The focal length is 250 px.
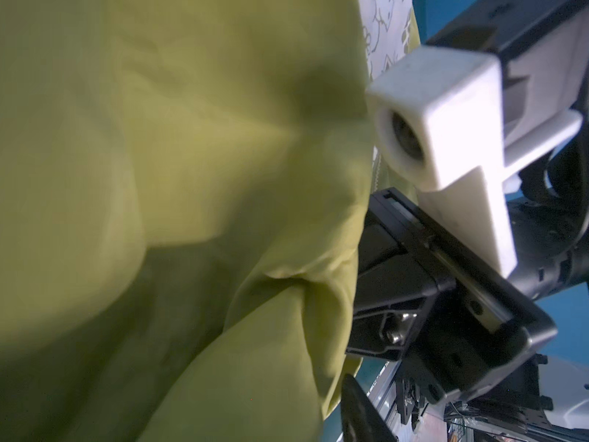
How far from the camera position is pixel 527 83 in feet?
0.232

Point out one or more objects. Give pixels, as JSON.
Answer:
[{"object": "cloth", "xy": [126, 191]}]

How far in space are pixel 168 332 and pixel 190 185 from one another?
52 mm

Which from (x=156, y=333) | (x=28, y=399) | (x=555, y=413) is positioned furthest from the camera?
(x=555, y=413)

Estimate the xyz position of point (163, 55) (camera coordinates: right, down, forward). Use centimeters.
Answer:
(-3.8, -4.5, 7.4)

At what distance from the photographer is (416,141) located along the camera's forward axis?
0.258 ft

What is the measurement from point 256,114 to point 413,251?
0.092 m

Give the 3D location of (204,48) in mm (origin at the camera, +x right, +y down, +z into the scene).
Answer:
(-29, -50, 81)

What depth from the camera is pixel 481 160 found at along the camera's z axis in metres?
0.077

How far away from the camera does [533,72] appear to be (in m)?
0.070

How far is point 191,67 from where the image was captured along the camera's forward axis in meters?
0.080

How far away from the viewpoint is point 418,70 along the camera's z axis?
7.6cm

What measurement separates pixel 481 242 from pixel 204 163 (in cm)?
11.5

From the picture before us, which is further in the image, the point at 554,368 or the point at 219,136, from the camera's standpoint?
the point at 554,368

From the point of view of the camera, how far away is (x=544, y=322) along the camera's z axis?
9.8 cm

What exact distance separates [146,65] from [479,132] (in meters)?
0.094

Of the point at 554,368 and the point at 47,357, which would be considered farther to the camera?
the point at 554,368

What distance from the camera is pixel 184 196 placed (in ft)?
0.279
